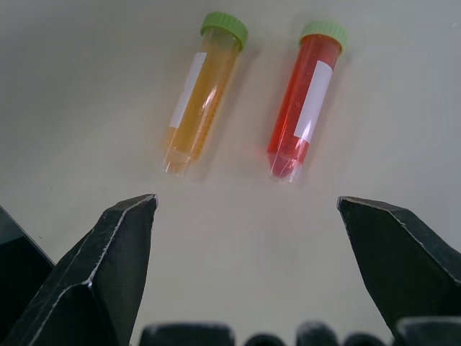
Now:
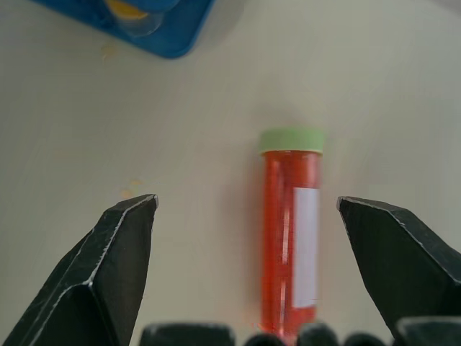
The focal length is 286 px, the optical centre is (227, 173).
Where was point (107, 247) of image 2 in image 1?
on the gripper
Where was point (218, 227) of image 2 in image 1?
[243, 92]
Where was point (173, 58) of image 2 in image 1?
out of view
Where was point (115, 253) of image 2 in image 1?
on the gripper
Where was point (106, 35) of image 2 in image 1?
out of view
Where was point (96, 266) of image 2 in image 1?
on the gripper
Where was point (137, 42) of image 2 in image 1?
out of view
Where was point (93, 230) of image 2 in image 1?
on the gripper
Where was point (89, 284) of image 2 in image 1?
on the gripper
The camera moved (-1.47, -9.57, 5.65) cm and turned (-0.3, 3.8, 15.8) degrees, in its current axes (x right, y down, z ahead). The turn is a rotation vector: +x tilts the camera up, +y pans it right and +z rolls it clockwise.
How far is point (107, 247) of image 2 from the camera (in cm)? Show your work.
Same point in image 1: it moves with the camera, so can't triangulate
Depth ≈ 6.3 cm
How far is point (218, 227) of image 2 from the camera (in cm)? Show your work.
Same point in image 1: (243, 92)
Lens distortion: small
Without the rotation = (243, 92) rotated by (0.3, -3.8, -15.8) degrees = (201, 92)
Shift in y = 92 - 227 = -135 px
Pixels from centre = 92 - 173 = -81 px
Depth = (focal length · move down - pixels from centre · move ahead) / shift = (286 · (-9.57) - (-81) · 5.65) / (-135) = (-2737.02 - (-457.65)) / (-135) = -2279.37 / (-135) = 16.9 cm
